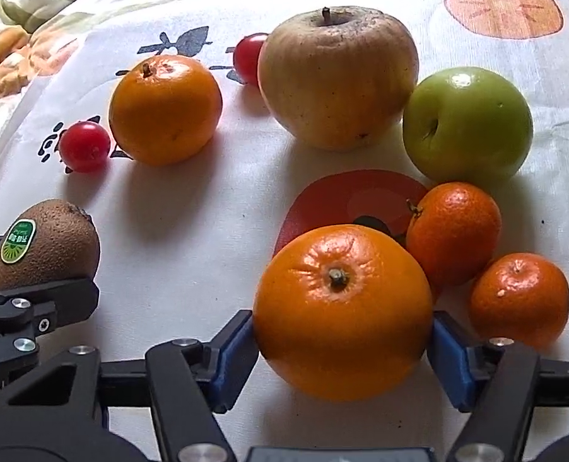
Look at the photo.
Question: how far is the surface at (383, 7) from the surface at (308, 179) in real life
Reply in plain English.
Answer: Roughly 15.3 cm.

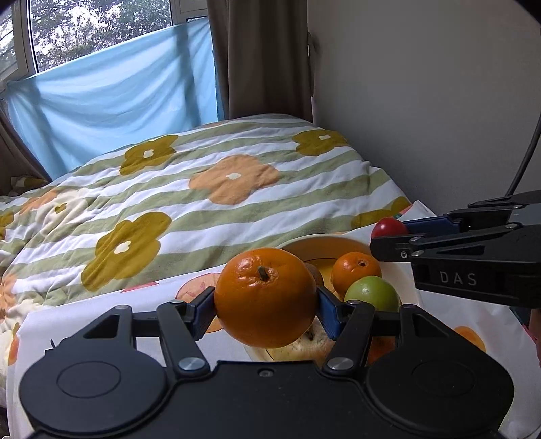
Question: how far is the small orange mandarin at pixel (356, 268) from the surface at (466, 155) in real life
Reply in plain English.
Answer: Roughly 66.9 cm.

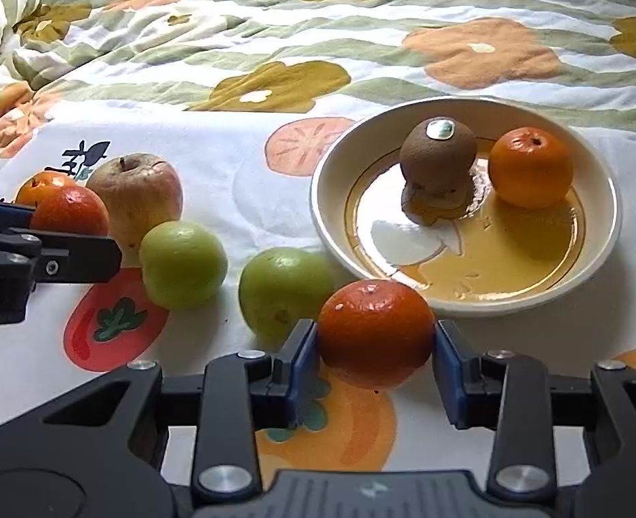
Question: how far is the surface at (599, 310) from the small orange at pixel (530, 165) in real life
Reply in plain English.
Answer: Roughly 9.9 cm.

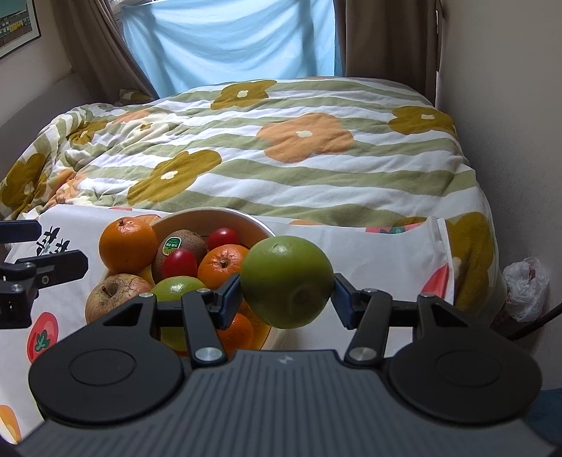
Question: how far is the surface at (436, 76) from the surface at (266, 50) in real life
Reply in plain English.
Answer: Roughly 91.3 cm.

